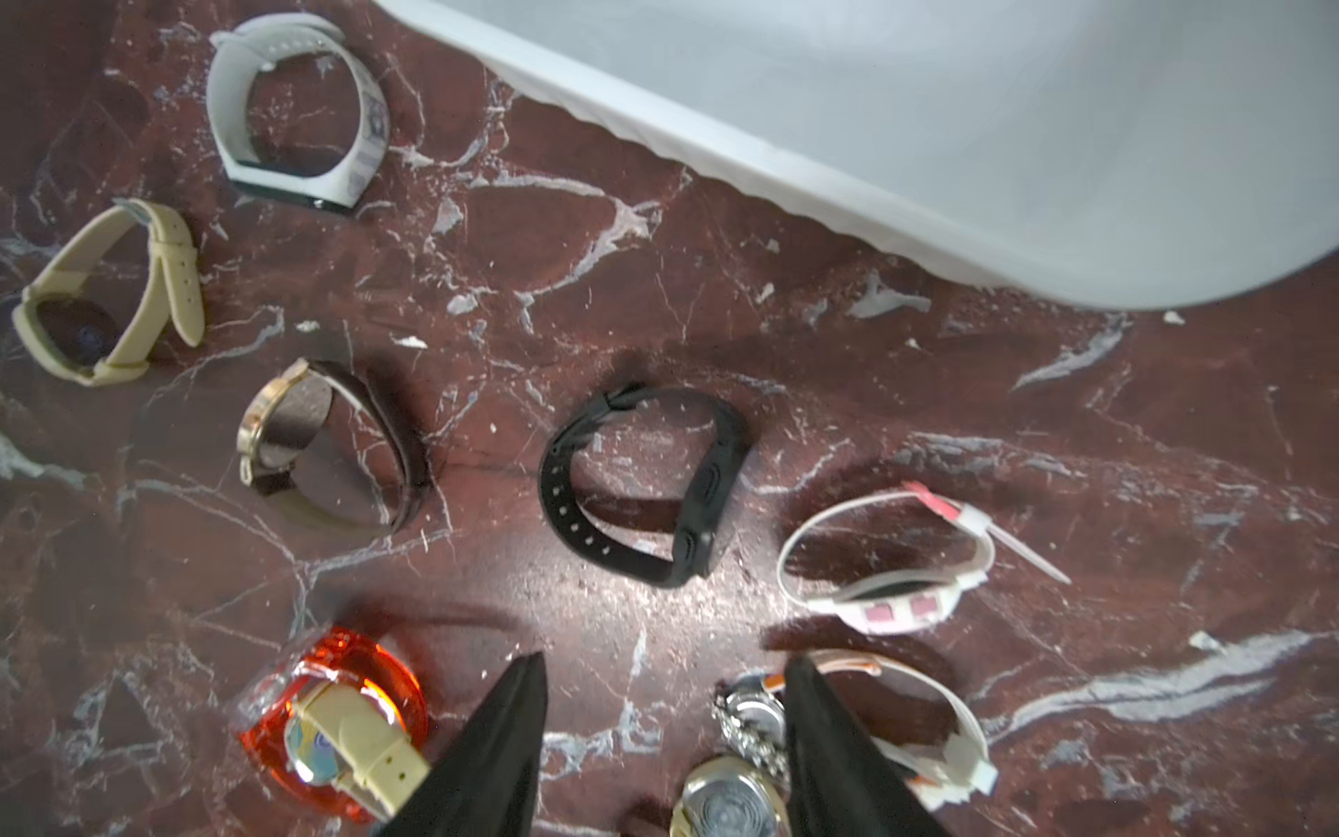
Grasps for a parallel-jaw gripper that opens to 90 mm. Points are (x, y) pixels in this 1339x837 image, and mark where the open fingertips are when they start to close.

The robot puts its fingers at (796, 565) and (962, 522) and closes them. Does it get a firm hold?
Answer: No

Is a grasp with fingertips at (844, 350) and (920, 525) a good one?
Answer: No

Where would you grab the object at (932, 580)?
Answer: [[757, 580], [1022, 533]]

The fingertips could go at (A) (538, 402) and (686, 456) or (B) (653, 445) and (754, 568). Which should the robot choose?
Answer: B

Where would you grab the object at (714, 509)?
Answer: [[656, 488], [751, 525]]

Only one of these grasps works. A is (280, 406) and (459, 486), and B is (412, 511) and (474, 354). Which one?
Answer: A

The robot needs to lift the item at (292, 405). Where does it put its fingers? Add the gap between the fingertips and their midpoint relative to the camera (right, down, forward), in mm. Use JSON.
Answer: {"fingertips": [[330, 329], [398, 555]], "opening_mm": 90, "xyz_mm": [-120, 13, 192]}

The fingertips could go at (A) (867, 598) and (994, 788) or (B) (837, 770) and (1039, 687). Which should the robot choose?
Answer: B

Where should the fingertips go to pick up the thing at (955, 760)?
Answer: [[897, 776], [962, 661]]

